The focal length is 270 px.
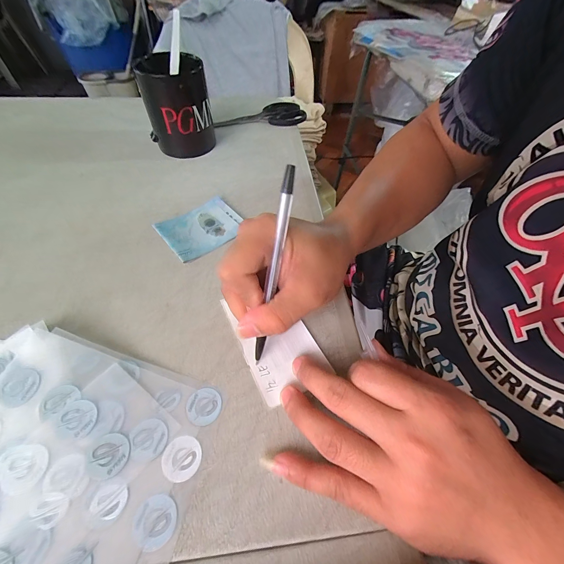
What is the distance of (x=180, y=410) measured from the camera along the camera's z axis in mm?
192

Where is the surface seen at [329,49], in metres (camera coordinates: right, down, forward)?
(0.328, -1.594, 1.863)

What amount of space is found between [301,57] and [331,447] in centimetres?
101.0

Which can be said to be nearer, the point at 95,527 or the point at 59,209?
the point at 95,527

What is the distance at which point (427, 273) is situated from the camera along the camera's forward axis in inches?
13.60

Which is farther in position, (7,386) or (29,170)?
(29,170)

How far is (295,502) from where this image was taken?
0.17m

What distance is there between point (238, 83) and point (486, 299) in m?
0.89

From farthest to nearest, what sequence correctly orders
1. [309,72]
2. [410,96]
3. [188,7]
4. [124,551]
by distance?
[410,96] > [309,72] > [188,7] > [124,551]

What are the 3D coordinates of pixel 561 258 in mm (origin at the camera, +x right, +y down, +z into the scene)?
(200, -17, 195)

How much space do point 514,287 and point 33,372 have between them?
0.38 m

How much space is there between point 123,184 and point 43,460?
0.963ft

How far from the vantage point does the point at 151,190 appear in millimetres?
332

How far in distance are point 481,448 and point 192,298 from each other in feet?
0.74

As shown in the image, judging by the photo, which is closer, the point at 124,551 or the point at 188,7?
the point at 124,551

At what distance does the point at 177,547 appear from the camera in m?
0.15

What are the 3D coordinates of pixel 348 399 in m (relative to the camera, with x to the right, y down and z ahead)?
(0.040, 0.070, 0.162)

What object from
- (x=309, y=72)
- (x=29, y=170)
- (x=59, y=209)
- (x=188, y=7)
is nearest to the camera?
(x=59, y=209)

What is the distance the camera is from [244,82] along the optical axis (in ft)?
2.69

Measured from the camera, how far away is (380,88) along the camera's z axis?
3.965 ft

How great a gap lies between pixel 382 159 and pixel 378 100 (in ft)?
3.99

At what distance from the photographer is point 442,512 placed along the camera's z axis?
138 mm

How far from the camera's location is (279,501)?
16.4 cm
